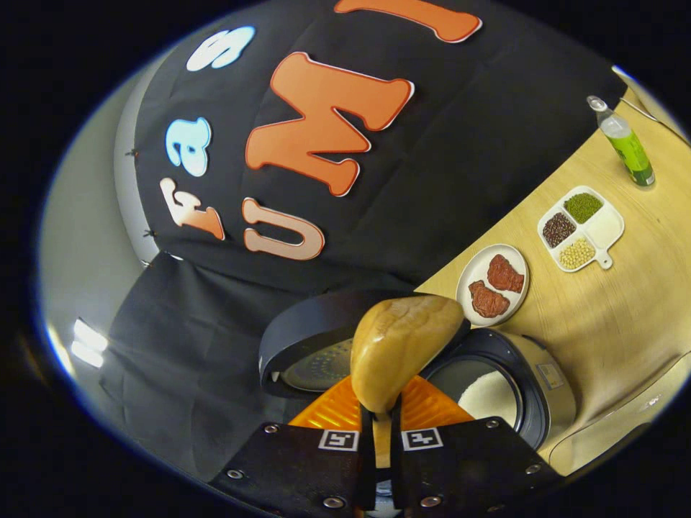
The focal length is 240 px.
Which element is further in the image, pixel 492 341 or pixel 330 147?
pixel 330 147

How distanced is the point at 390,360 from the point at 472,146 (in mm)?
503

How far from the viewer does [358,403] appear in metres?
0.090

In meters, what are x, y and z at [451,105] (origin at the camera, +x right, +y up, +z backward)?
(0.192, 0.348, -0.319)

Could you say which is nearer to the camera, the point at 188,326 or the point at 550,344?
the point at 550,344

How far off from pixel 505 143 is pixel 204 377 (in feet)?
5.163

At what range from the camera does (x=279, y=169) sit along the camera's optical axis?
20.42 inches

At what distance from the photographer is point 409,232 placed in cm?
61.8

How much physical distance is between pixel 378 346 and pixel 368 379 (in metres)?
0.020

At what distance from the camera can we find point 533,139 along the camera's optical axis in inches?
11.89

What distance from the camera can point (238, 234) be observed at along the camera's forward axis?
0.730 metres

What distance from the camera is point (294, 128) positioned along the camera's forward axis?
0.426m

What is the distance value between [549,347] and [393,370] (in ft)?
1.204

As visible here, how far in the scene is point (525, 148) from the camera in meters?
0.329

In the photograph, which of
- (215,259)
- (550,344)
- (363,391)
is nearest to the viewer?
(363,391)

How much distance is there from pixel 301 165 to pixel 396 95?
281 mm

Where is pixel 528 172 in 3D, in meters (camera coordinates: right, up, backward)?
(0.412, 0.236, -0.369)

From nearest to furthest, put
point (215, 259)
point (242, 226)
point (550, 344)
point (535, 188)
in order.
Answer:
point (550, 344)
point (535, 188)
point (242, 226)
point (215, 259)

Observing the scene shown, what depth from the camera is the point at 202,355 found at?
91.9cm

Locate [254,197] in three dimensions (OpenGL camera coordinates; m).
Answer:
(-0.264, 0.197, -0.600)

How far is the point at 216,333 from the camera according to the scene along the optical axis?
92.6 cm

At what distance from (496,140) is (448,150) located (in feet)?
0.375

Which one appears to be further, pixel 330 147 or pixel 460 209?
pixel 460 209
